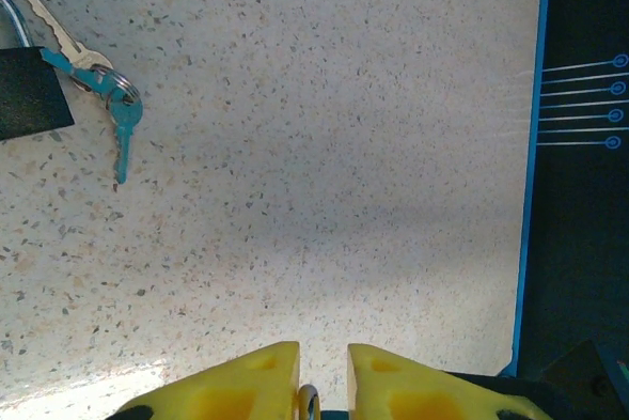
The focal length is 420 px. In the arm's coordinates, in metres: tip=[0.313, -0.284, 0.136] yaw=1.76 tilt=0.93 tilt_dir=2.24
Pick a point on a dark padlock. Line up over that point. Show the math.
Dark padlock: pixel (20, 97)
Going straight down, the gripper lands at: (100, 276)
Gap right in the picture ~ -0.028 m
Gap up in the picture ~ 0.068 m
Picture right, in the arm's axes = (cos(yaw), sin(yaw)) = (cos(1.76), sin(1.76)) = (-0.188, 0.982)
Picture up, in the arm's axes = (-sin(yaw), cos(yaw)) = (-0.982, -0.188)
Move = gap right * picture right + gap up * picture up = -0.028 * (-0.188, 0.982) + 0.068 * (-0.982, -0.188) = (-0.062, -0.040) m
Goal = tip + move = (0.313, -0.284) + (-0.062, -0.040) = (0.251, -0.324) m
Length of the move = sqrt((-0.062)**2 + (-0.040)**2) = 0.074 m
Lined up before moving (within 0.02 m)? 0.074 >= 0.02, so no
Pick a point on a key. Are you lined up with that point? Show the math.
Key: pixel (79, 55)
Going straight down, the gripper lands at: (100, 276)
Gap right in the picture ~ -0.005 m
Gap up in the picture ~ 0.089 m
Picture right, in the arm's axes = (cos(yaw), sin(yaw)) = (cos(1.76), sin(1.76)) = (-0.188, 0.982)
Picture up, in the arm's axes = (-sin(yaw), cos(yaw)) = (-0.982, -0.188)
Move = gap right * picture right + gap up * picture up = -0.005 * (-0.188, 0.982) + 0.089 * (-0.982, -0.188) = (-0.086, -0.022) m
Goal = tip + move = (0.313, -0.284) + (-0.086, -0.022) = (0.227, -0.306) m
Length of the move = sqrt((-0.086)**2 + (-0.022)**2) = 0.089 m
Lined up (within 0.02 m)? 0.089 >= 0.02, so no
